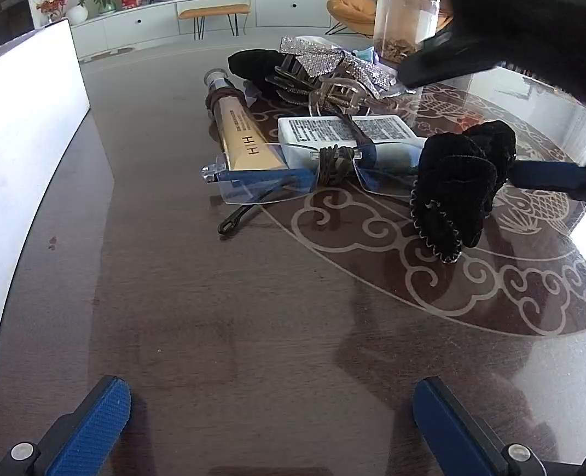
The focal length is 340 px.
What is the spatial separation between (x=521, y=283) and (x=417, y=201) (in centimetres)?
7.6

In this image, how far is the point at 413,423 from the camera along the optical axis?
0.335ft

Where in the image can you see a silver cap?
(216, 79)

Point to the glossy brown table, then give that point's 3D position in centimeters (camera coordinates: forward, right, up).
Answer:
(224,342), at (12.1, -2.6, -3.9)

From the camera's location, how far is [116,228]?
16.0cm

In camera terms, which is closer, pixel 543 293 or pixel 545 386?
pixel 545 386

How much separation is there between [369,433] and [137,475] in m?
0.08

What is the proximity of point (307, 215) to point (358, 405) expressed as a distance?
96 mm

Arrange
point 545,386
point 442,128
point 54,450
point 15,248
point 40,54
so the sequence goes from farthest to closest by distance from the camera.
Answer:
point 442,128 > point 40,54 > point 15,248 > point 545,386 > point 54,450

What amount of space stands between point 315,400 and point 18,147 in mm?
208

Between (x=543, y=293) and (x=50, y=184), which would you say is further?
(x=50, y=184)

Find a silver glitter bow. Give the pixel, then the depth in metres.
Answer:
(322,54), 0.214 metres

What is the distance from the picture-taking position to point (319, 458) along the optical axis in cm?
9.3

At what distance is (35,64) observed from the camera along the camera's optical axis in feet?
0.52

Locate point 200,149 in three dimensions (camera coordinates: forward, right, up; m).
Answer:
(0.211, -0.060, 0.059)

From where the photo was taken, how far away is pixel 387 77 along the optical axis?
0.24m

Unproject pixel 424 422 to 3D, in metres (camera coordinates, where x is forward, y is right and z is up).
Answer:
(0.093, 0.045, -0.059)

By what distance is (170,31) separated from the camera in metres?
2.20

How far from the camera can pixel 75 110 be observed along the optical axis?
23.8cm

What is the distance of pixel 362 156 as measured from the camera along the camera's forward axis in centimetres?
17.3
